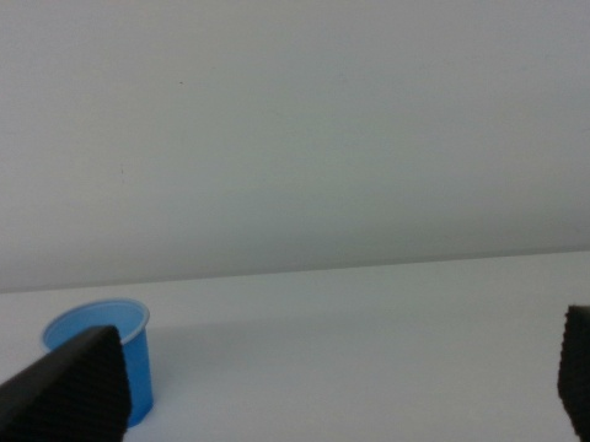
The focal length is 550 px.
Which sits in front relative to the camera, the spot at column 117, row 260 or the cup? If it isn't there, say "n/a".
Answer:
the cup
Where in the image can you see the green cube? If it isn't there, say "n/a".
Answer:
n/a
